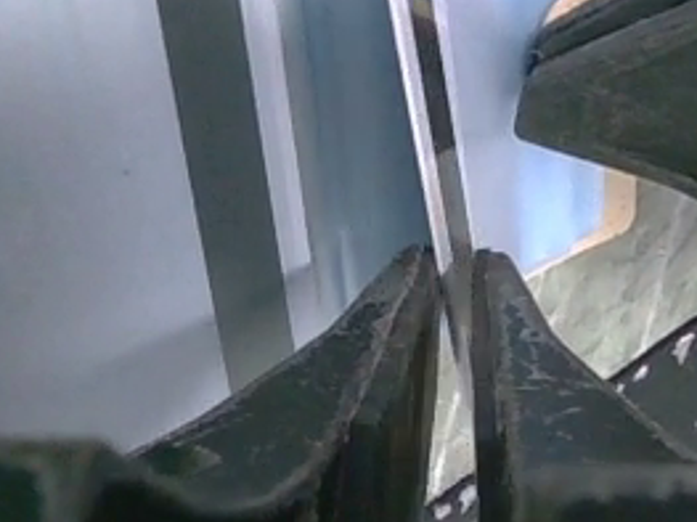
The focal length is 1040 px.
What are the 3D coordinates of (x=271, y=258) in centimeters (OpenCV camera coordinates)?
(-1.2, -0.1, 17.0)

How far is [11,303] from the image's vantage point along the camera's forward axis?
5.71 inches

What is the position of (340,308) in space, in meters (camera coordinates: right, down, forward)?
(-0.001, 0.008, 0.183)

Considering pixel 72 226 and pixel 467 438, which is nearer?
pixel 72 226

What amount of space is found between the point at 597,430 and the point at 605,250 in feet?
0.524

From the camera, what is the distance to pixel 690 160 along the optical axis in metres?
0.168

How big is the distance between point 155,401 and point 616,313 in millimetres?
126

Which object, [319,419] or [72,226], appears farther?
[72,226]

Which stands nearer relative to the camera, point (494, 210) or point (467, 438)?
point (494, 210)

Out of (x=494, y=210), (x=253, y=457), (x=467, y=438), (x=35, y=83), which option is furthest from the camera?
(x=467, y=438)

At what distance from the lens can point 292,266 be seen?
0.173 meters

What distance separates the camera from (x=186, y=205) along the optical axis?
15.6 cm

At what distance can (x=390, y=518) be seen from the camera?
0.336ft

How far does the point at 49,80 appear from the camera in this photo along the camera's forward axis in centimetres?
13.7

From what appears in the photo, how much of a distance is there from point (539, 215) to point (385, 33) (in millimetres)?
56

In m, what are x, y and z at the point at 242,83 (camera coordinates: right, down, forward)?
(-0.015, -0.026, 0.154)

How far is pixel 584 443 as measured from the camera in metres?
0.082

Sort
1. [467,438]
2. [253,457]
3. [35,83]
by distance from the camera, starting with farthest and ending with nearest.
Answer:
[467,438] → [35,83] → [253,457]

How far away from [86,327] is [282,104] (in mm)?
43

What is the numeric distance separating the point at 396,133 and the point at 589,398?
96mm

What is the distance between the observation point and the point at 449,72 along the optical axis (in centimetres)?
17.9

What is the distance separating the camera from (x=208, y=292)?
16.4cm

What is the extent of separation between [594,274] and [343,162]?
8.8 centimetres
